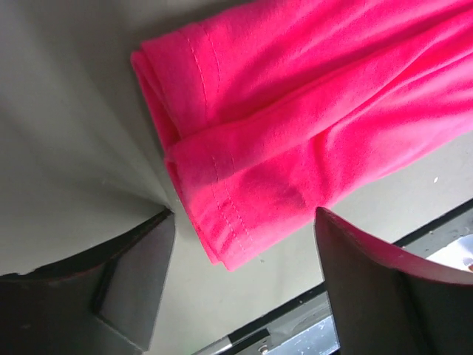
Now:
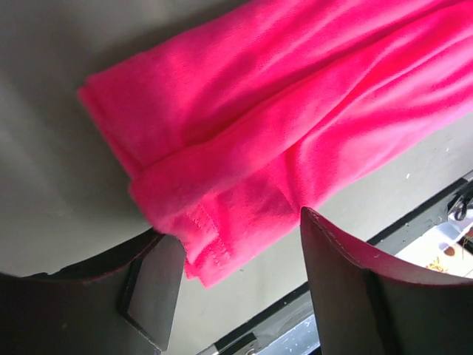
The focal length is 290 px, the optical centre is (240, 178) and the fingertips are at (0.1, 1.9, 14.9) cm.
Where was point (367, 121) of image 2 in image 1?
[398, 114]
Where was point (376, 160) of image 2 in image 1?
[407, 156]
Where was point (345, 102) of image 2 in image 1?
[379, 93]
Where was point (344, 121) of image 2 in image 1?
[374, 113]
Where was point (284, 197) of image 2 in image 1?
[310, 183]
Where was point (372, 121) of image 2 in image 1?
[404, 115]
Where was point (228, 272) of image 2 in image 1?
[253, 255]
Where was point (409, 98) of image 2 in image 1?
[444, 94]
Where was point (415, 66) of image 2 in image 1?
[454, 60]
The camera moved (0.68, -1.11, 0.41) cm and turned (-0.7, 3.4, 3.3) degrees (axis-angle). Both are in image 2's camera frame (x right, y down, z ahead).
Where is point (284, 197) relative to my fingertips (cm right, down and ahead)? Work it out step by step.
Match in image 1: (310, 183)
Lens distortion: small
With the camera's turn undone = (310, 183) rotated by (0.7, -3.4, -3.3) degrees = (292, 176)
Parallax in y = 176 - 197 = -21 px
Pixels from centre = 176 - 178 = -2 px
Depth = (focal length * move down - pixels from centre * move ahead) / parallax = (290 * (-1.11) - (-2) * 0.41) / (-21) = (-321.9 - (-0.82)) / (-21) = -321.08 / (-21) = 15.3 cm
Right of the camera = (x - centre x) * depth / focal length = (284 - 240) * 15.3 / 290 = 2.3 cm
Down from the camera = (y - centre y) * depth / focal length = (197 - 178) * 15.3 / 290 = 1.0 cm
From the fingertips = (right, down, depth) - fingertips = (2.3, 1.0, 15.3) - (0.1, 1.9, 14.9) = (2.2, -0.9, 0.4) cm
Between the fingers? maybe
